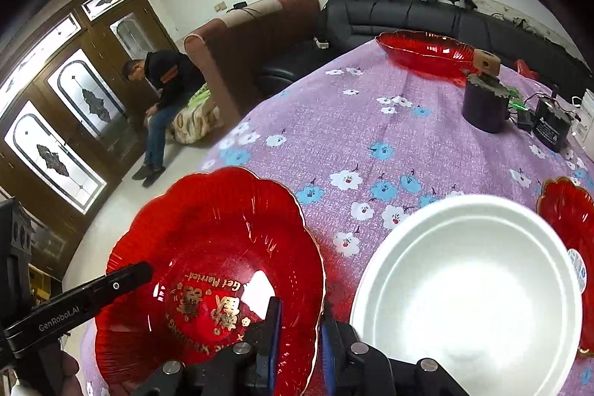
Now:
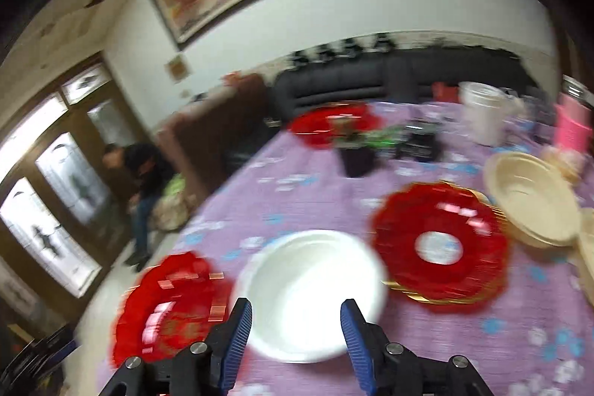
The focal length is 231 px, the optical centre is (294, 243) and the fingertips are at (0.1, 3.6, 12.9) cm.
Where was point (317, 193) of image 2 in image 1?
[439, 132]
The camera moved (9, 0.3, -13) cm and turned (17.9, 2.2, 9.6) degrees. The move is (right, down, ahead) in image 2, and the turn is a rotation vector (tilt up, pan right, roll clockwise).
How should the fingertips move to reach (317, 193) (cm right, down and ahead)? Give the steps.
Same point in image 1: (439, 132)
Lens distortion: too large to triangulate
Estimated depth ≈ 34.6 cm
Right of the camera ≈ 3.5 cm
Down from the camera ≈ -7.7 cm
From the fingertips = (right, down, depth) − fingertips = (3.5, -7.7, 34.6) − (0.1, 3.6, 12.9) = (3.4, -11.3, 21.7) cm
Between the fingers? no
